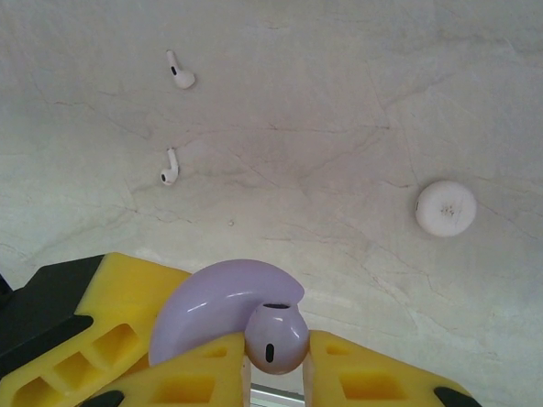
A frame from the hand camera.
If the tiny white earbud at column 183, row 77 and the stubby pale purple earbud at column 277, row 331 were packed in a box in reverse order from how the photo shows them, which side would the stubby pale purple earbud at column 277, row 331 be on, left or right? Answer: Left.
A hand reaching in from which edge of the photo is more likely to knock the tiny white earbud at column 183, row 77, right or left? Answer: Left.
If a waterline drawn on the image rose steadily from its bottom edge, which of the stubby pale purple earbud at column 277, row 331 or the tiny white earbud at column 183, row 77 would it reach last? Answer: The tiny white earbud.
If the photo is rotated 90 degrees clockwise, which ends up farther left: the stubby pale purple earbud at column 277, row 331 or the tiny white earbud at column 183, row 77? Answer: The stubby pale purple earbud.
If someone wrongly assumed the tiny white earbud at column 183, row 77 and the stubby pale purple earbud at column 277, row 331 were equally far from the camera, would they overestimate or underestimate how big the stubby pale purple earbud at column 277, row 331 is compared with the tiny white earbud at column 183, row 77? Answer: Overestimate.
